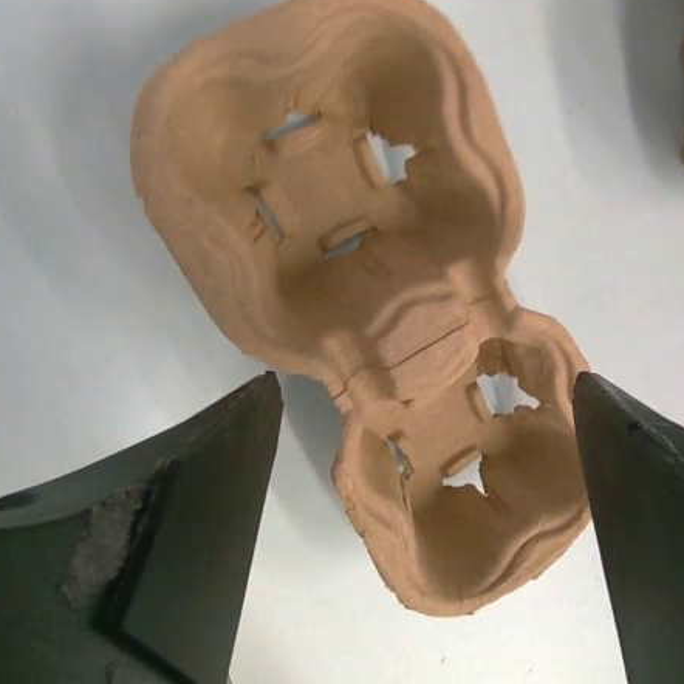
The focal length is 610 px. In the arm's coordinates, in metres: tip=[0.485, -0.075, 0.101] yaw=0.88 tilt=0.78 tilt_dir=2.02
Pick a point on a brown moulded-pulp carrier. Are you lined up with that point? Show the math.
Brown moulded-pulp carrier: pixel (359, 282)
Going straight down, the gripper lands at: (372, 350)
Gap right in the picture ≈ 0.003 m
Gap up in the picture ≈ 0.019 m
Picture right, in the arm's axes = (cos(yaw), sin(yaw)) = (cos(0.88), sin(0.88)) = (0.637, 0.771)
Picture up, in the arm's axes = (-sin(yaw), cos(yaw)) = (-0.771, 0.637)
Move = gap right × picture right + gap up × picture up = 0.003 × (0.637, 0.771) + 0.019 × (-0.771, 0.637) = (-0.013, 0.014) m
Goal = tip + move = (0.485, -0.075) + (-0.013, 0.014) = (0.472, -0.061) m
Distance to move = √((-0.013)² + 0.014²) = 0.019 m
Lined up (within 0.02 m)? 0.019 < 0.02, so yes
